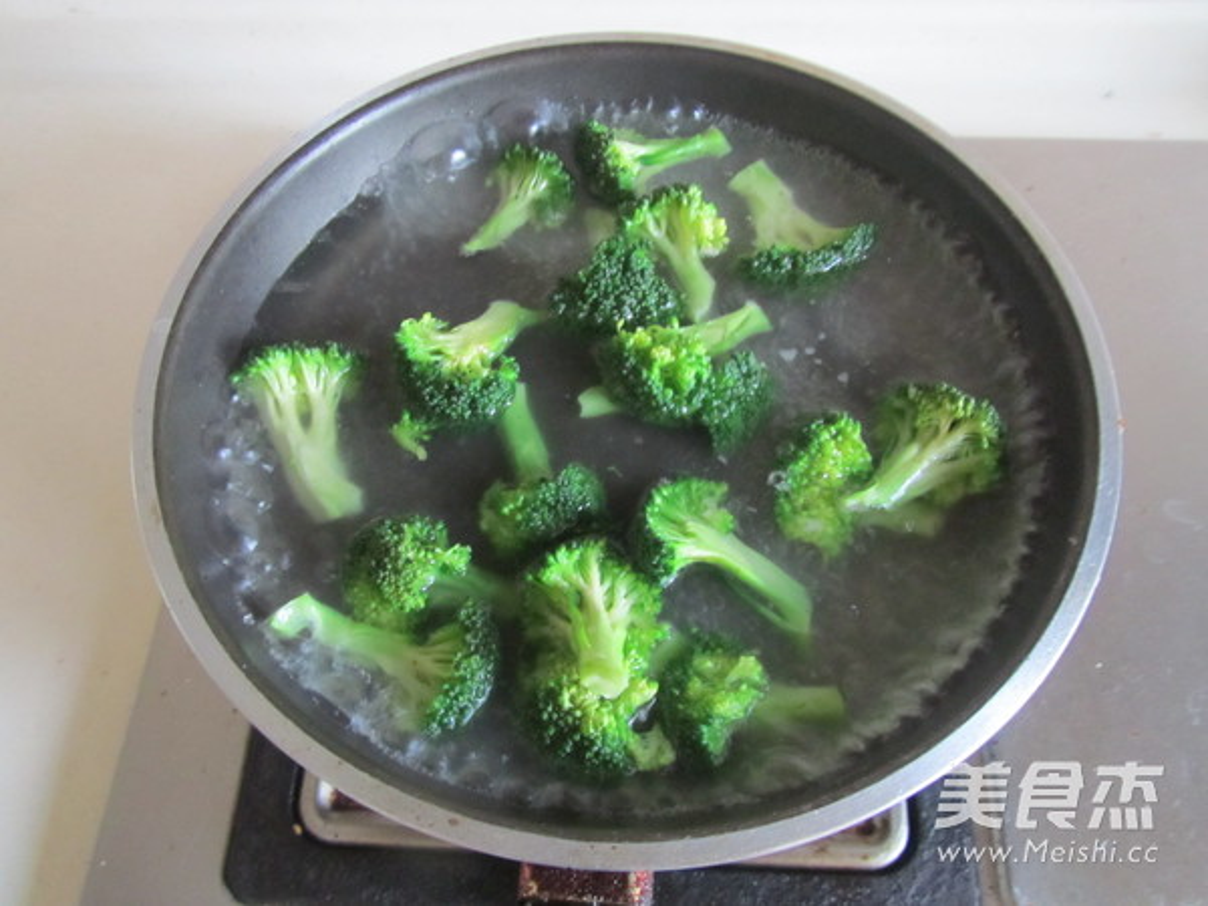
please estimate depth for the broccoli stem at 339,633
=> ~0.465 meters
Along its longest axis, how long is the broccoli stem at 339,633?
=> ~0.035 meters
